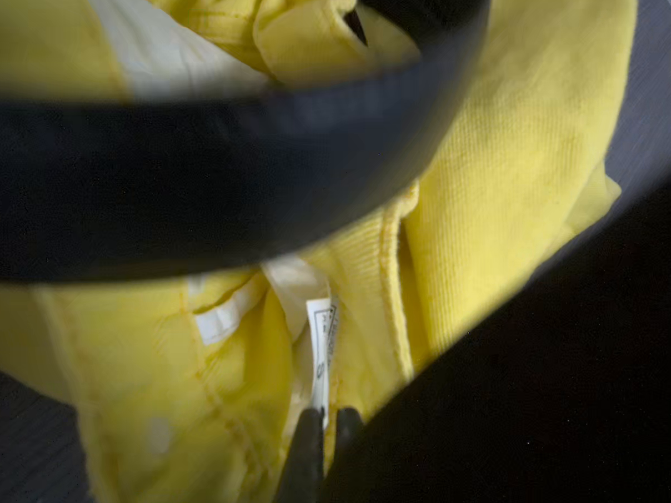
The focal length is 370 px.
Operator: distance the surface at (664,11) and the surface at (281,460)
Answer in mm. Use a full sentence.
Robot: A string stretched from the surface at (664,11) to the surface at (281,460) would measure 587 millimetres.
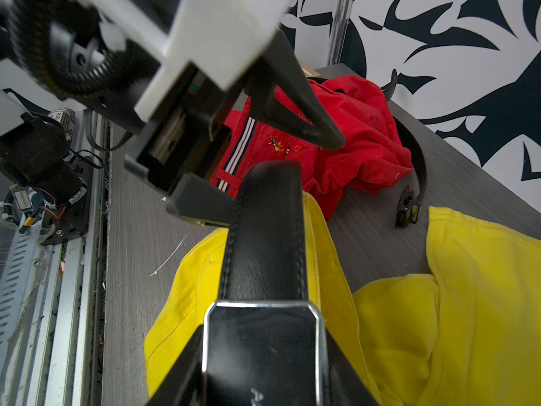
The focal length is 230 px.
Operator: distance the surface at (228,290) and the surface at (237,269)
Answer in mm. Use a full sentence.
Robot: A string stretched from the surface at (228,290) to the surface at (237,269) would measure 7 millimetres.
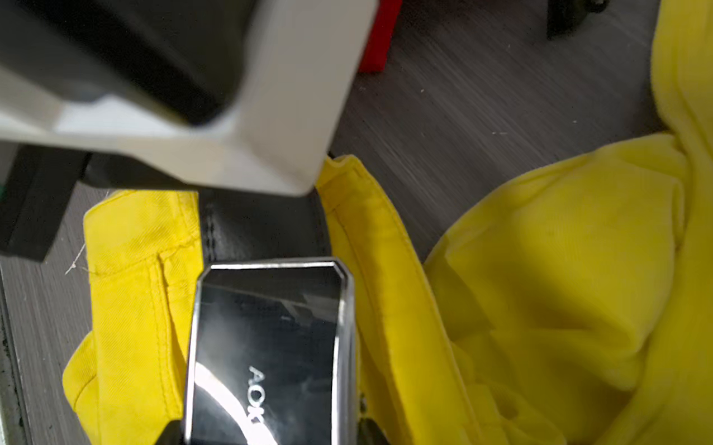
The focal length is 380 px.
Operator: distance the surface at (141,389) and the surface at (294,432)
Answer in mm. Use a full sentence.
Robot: A string stretched from the surface at (141,389) to the surface at (294,432) would measure 109 millimetres.
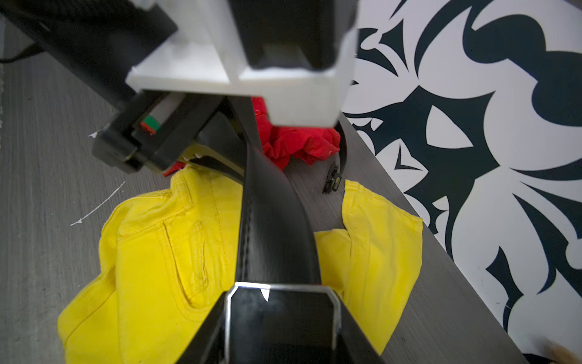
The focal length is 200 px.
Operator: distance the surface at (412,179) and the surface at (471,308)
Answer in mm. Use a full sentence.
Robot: A string stretched from the surface at (412,179) to the surface at (471,308) would measure 277 millimetres.
